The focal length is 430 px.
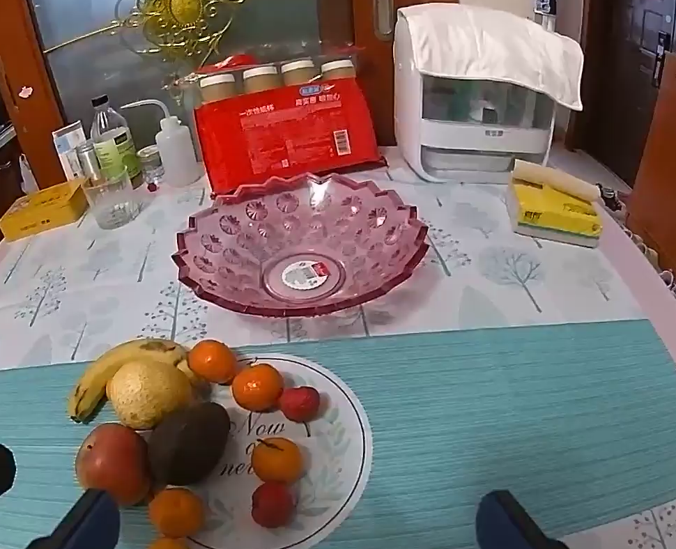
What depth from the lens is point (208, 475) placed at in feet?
1.021

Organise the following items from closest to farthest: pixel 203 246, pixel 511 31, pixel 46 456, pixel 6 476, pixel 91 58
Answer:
pixel 6 476
pixel 46 456
pixel 203 246
pixel 511 31
pixel 91 58

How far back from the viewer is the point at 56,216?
660mm

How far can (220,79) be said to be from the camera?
23.82 inches

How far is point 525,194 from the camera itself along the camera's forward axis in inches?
22.58

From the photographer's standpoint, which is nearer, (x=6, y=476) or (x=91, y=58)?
(x=6, y=476)

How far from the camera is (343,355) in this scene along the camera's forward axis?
41.2 centimetres

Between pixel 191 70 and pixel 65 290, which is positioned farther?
pixel 191 70

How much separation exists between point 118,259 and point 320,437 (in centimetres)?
41.2

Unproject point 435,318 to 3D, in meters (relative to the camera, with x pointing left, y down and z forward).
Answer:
(-0.106, 0.044, 0.451)

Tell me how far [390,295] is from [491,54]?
397 mm

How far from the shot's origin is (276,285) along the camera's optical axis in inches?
19.53

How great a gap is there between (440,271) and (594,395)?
233mm

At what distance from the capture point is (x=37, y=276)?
55.4cm

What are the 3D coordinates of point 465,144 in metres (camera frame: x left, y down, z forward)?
(-0.199, -0.211, 0.632)

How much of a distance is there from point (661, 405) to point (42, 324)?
2.489 feet

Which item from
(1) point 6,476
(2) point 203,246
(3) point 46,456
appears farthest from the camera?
(2) point 203,246

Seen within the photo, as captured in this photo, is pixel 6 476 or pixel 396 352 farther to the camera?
pixel 396 352

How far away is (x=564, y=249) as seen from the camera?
559 millimetres

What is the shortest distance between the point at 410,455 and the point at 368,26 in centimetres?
72.0

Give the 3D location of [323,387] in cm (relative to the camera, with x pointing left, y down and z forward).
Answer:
(1.3, 10.3, 38.3)

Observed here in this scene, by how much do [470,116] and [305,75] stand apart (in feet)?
0.875

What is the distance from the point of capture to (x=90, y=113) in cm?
73.9
